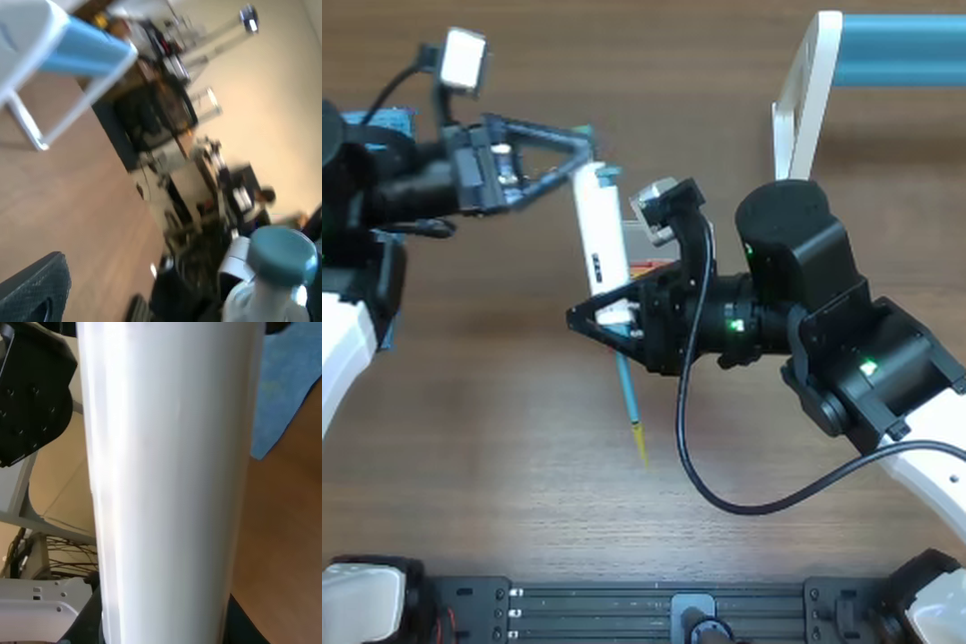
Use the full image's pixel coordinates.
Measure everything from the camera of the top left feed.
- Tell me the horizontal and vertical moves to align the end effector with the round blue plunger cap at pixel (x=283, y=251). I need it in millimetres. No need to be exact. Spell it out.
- right: twenty-nine millimetres and up: sixteen millimetres
